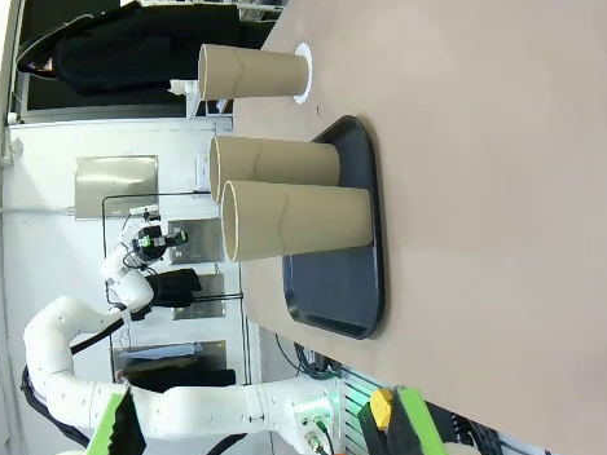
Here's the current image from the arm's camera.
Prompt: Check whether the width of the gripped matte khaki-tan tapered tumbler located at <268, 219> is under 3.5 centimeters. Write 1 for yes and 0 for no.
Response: 0

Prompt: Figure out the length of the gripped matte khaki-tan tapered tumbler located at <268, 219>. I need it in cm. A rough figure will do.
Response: 17 centimeters.

